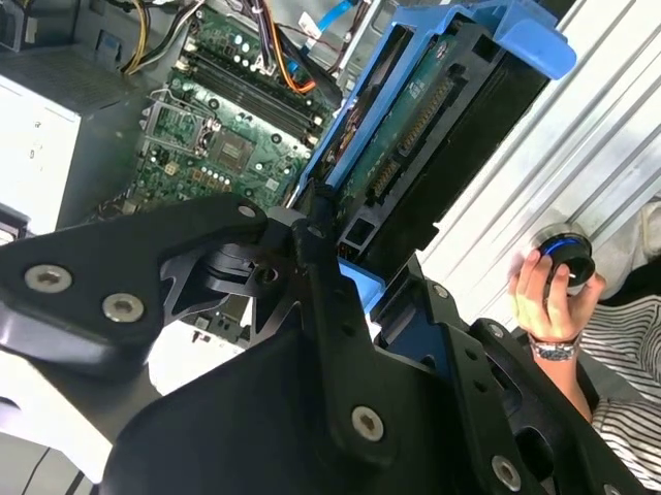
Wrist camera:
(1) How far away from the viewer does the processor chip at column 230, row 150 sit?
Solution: 18 in
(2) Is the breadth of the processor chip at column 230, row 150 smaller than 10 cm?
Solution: yep
